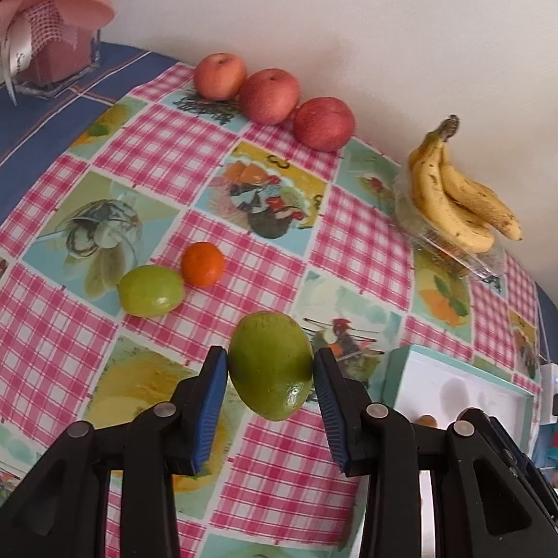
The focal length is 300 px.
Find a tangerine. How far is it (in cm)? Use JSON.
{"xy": [202, 260], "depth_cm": 21.9}
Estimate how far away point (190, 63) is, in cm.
37.4
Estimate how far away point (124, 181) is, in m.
0.254
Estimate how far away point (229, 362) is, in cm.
12.2
